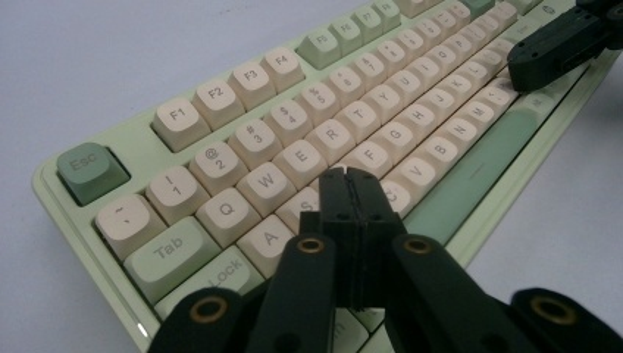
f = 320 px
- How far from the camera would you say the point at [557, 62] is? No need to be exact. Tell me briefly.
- Roughly 17 cm from the viewpoint.
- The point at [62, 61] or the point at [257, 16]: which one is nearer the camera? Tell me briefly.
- The point at [62, 61], I think.
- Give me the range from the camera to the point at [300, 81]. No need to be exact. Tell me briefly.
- 16 cm, roughly.
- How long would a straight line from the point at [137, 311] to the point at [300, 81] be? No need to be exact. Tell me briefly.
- 12 cm or so.
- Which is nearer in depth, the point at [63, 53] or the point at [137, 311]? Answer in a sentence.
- That would be the point at [137, 311].
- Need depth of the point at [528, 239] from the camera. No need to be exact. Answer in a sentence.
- That's 16 cm.
